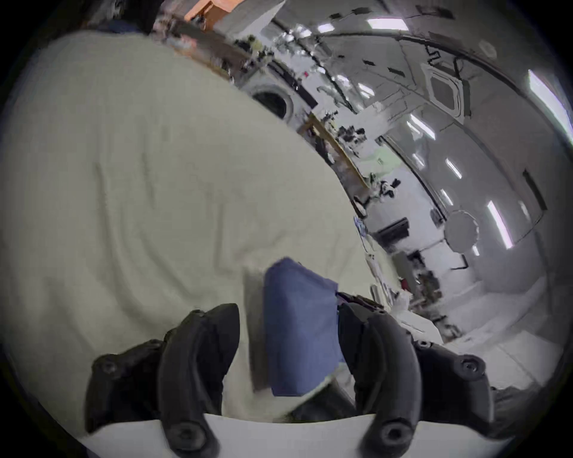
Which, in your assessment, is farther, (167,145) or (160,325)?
(167,145)

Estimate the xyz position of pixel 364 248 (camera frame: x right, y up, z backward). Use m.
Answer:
(0.394, -0.097, -0.804)

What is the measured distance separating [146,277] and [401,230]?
6956 mm

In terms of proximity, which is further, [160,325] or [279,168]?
[279,168]

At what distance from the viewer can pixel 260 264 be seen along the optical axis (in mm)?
223

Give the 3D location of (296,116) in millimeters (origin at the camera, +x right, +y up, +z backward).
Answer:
(83, 987, -1267)

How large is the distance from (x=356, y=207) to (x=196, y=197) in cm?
416.4

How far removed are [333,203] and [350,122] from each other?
6.953m

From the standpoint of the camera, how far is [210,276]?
0.159 m

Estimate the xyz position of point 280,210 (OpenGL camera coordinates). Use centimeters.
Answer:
(-1.1, 3.8, -33.6)

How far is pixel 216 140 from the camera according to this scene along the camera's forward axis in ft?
0.924

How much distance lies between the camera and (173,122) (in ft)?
0.683

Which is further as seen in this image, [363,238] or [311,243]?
[363,238]

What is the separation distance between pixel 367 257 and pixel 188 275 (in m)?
0.763

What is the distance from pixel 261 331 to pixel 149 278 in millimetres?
133

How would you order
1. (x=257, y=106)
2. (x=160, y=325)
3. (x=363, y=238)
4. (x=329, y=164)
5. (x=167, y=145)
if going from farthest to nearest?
(x=329, y=164)
(x=363, y=238)
(x=257, y=106)
(x=167, y=145)
(x=160, y=325)

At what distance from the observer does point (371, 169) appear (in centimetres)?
470.8

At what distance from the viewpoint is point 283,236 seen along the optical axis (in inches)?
11.65

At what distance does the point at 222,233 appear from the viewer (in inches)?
7.81

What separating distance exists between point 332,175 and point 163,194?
1.179 metres

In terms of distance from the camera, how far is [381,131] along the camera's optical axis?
5.528 meters

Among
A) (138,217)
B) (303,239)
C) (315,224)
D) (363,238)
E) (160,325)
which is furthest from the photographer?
(363,238)

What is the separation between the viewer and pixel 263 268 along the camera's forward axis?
222 millimetres
